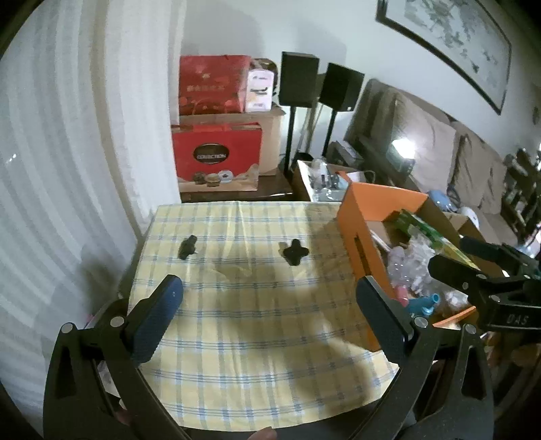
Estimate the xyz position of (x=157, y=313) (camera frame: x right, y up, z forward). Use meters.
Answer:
(-0.048, -0.041, 0.075)

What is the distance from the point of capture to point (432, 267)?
0.118 m

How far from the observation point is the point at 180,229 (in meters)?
0.367

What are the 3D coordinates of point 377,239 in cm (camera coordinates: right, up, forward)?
(21.7, -4.2, 37.9)

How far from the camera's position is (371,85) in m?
0.895

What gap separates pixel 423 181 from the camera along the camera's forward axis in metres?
0.868

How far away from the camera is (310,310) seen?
0.927 ft

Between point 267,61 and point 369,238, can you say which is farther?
point 267,61

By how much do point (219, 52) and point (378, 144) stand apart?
915 mm

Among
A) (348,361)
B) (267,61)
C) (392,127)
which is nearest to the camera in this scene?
(348,361)

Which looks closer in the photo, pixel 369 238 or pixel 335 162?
pixel 369 238

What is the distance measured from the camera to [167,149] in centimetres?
47.2

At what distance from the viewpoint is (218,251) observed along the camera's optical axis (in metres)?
0.342

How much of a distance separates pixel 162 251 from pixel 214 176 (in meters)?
0.412

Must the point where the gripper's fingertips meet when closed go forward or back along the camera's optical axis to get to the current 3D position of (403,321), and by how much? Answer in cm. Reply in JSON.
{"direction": "back", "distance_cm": 6.6}

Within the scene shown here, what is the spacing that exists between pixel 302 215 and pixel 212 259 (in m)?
0.202

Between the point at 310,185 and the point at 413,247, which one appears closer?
the point at 413,247

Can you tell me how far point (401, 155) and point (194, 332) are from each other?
2.798 feet

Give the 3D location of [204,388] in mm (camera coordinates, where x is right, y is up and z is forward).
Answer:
(-80, -209, 185)

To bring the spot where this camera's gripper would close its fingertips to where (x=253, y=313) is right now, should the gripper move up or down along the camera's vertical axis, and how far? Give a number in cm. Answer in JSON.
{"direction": "down", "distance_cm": 9.8}

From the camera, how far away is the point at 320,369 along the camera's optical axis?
21.7cm

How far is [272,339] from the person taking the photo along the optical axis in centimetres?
24.6

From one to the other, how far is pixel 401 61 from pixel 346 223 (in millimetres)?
1184

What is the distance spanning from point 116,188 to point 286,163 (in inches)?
32.80

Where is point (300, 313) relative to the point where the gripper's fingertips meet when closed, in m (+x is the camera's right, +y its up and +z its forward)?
(0.046, -0.102, 0.148)

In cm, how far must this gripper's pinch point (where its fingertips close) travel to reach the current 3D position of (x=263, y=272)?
20.1

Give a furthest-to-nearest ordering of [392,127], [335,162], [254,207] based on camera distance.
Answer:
[335,162]
[392,127]
[254,207]
